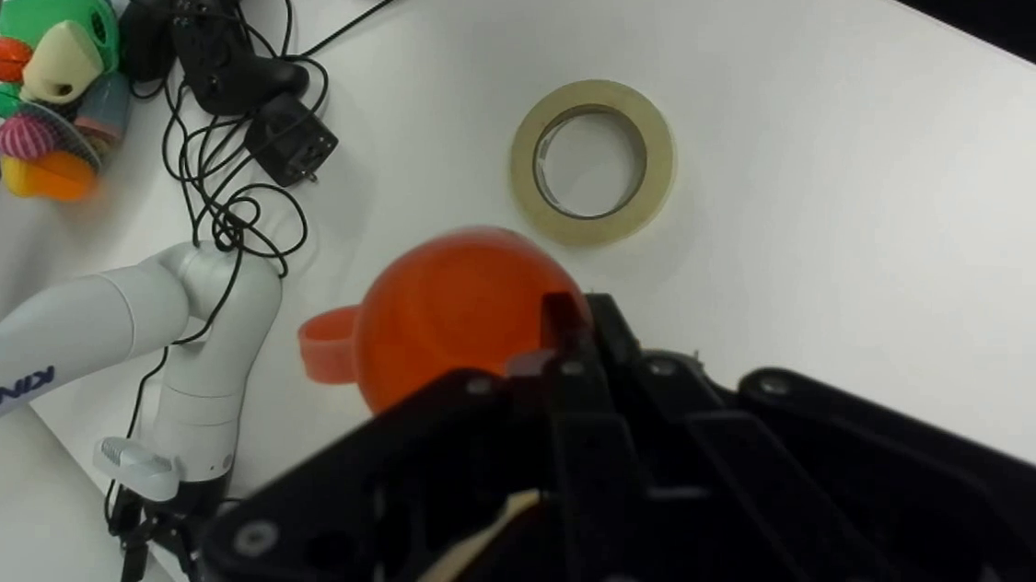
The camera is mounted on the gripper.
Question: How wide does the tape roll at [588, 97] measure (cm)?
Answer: Somewhere near 11.3 centimeters.

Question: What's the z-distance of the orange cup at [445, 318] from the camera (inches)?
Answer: Looks like 6.8 inches.

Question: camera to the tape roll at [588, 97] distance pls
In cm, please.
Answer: Its depth is about 47.1 centimeters.

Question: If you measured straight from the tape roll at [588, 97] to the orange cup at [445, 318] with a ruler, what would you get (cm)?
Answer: That's roughly 33.8 centimeters.

